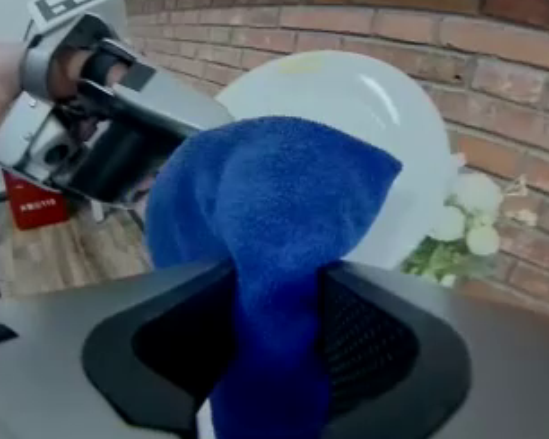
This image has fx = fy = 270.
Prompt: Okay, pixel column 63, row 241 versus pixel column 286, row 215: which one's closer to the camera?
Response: Pixel column 286, row 215

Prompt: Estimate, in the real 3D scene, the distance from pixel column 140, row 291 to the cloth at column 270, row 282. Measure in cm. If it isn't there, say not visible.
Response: Roughly 4.1 centimeters

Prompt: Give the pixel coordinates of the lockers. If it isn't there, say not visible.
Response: not visible

